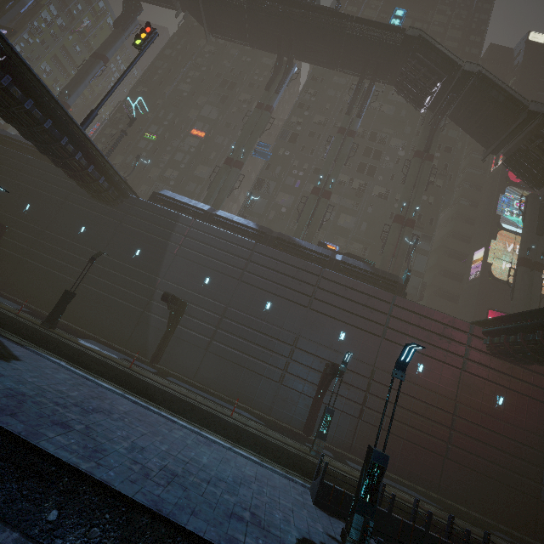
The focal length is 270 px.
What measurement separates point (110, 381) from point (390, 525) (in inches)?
470

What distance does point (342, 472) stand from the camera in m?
13.8

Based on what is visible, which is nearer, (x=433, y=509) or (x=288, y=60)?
(x=433, y=509)

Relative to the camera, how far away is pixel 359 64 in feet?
105

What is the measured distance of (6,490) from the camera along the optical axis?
5.34 meters

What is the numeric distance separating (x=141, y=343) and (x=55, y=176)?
60.9ft

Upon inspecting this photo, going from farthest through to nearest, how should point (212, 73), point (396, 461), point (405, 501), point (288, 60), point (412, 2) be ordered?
point (412, 2), point (212, 73), point (288, 60), point (396, 461), point (405, 501)

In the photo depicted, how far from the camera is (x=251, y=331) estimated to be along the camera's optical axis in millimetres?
20969

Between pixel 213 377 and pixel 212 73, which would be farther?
pixel 212 73

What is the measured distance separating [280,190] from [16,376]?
34021mm

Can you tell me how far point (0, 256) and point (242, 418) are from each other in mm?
24835

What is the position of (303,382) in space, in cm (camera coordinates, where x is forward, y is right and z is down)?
(1975, 231, 805)

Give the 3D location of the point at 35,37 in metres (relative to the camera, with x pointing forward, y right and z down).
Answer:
(51.88, -45.15, -44.66)

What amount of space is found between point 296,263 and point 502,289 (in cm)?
2715

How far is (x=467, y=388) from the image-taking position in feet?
64.5

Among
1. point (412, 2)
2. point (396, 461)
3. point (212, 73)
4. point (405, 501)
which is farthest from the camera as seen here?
point (412, 2)

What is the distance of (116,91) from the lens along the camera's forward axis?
241 feet

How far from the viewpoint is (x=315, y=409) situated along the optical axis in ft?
60.9

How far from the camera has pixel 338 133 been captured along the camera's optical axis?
32188 millimetres

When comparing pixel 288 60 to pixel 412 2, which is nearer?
pixel 288 60

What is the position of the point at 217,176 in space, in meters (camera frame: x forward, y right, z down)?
(30.59, -6.17, -10.76)

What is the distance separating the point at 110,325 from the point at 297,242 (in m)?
16.6

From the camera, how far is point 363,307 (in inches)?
844
